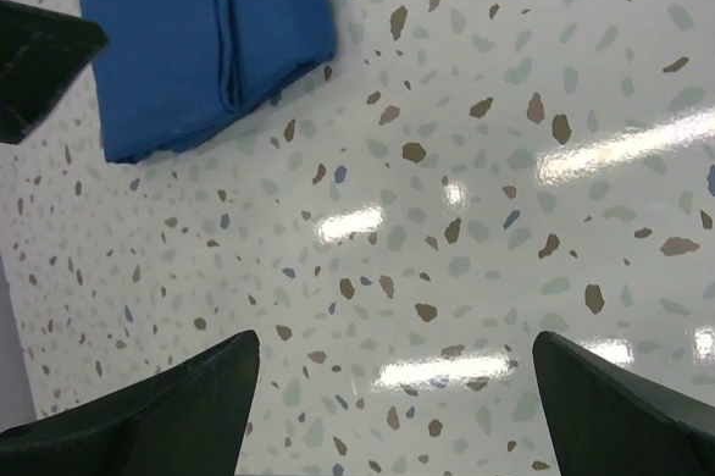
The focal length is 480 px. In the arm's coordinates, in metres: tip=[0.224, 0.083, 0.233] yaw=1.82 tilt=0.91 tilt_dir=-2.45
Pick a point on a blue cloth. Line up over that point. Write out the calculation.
Blue cloth: pixel (199, 53)
Going straight down, the gripper lands at: (546, 286)
Offset right in the image ≈ -0.277 m
Offset up in the image ≈ 0.191 m
Image right, in the arm's axes = (cos(yaw), sin(yaw)) = (cos(1.82), sin(1.82)) = (-0.247, 0.969)
Image up, in the arm's axes = (-sin(yaw), cos(yaw)) = (-0.969, -0.247)
Move = offset right * image right + offset up * image up = -0.277 * (-0.247, 0.969) + 0.191 * (-0.969, -0.247) = (-0.117, -0.316) m
New position = tip + move = (0.224, 0.083) + (-0.117, -0.316) = (0.107, -0.233) m
Distance to move = sqrt((-0.117)^2 + (-0.316)^2) = 0.337 m
Lined up before moving (within 0.02 m)? 0.337 >= 0.02, so no
